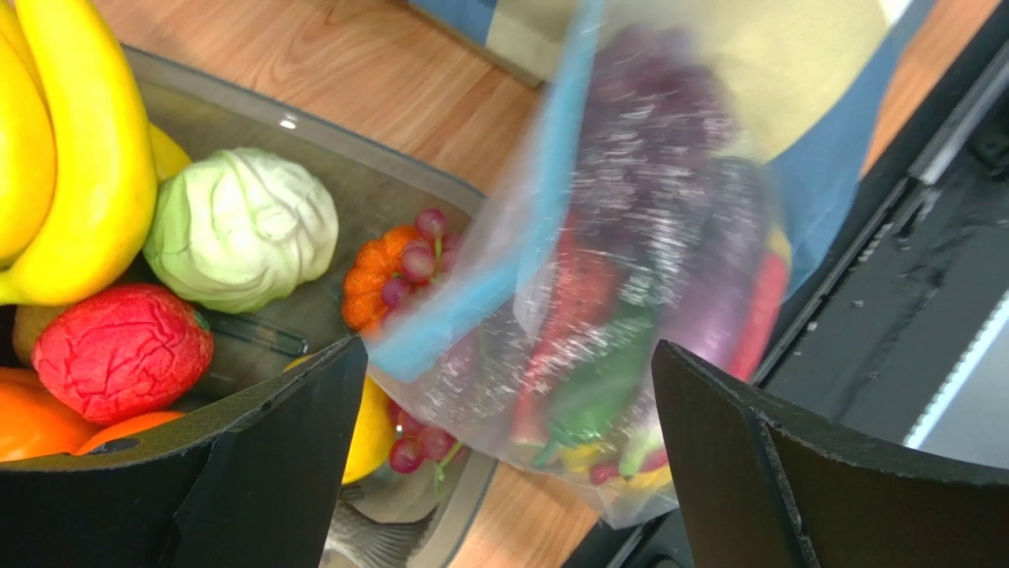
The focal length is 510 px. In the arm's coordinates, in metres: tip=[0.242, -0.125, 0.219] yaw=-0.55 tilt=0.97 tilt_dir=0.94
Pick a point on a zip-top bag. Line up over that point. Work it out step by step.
Zip-top bag: pixel (639, 261)
Spot straight below the gripper: (475, 342)
Error right in the image: about 0.069 m
Error up in the image: about 0.040 m
Image right, in the arm's axes = (cos(yaw), sin(yaw)) = (cos(-0.55), sin(-0.55)) = (0.853, -0.523)
Image up, in the arm's axes = (-sin(yaw), cos(yaw)) = (0.523, 0.853)
Move = error right * image right + error up * image up = 0.069 * (0.853, -0.523) + 0.040 * (0.523, 0.853) = (0.080, -0.002) m
New position = tip + move = (0.242, -0.125) + (0.080, -0.002) = (0.322, -0.127) m
Distance to move = sqrt(0.080^2 + (-0.002)^2) = 0.080 m
Already lined up (within 0.02 m)? 0.080 >= 0.02, so no
